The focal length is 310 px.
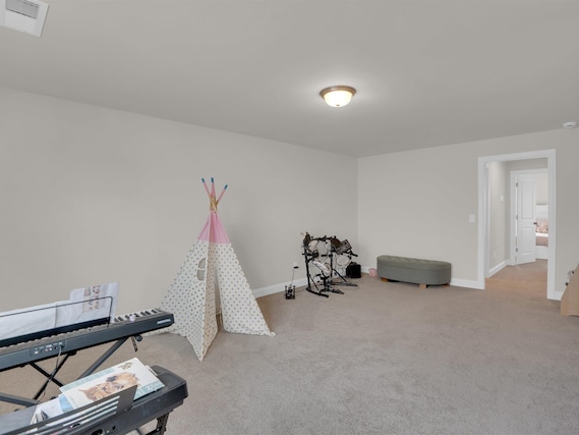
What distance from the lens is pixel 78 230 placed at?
317 centimetres

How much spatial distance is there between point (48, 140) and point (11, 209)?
0.71 meters

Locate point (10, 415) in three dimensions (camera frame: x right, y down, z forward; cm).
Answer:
(-101, 72, 117)

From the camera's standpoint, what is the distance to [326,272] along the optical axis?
5.00 metres

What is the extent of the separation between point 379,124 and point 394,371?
2.87 meters

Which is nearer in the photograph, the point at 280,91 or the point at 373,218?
the point at 280,91

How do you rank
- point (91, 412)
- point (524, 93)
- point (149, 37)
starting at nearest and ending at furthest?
point (91, 412) < point (149, 37) < point (524, 93)

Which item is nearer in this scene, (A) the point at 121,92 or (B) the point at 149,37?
(B) the point at 149,37

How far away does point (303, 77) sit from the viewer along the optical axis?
2584 millimetres

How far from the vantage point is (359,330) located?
11.2ft

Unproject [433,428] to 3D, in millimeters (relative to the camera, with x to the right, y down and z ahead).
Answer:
(869, 1266, 1872)

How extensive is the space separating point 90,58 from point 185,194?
1.84m

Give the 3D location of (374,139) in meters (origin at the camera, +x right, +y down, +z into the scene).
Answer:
(1.32, -1.20, 4.80)

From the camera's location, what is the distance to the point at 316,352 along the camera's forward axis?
2.88 meters

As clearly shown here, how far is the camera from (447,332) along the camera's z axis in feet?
10.8

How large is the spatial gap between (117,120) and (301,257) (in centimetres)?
329

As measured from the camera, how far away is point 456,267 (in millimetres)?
5249

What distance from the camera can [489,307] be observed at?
412 cm

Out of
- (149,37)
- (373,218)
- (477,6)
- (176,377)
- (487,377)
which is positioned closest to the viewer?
(176,377)

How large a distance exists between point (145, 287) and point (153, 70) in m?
2.30

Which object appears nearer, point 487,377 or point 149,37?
point 149,37

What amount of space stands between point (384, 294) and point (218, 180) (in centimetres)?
297

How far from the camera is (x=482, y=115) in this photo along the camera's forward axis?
360 centimetres
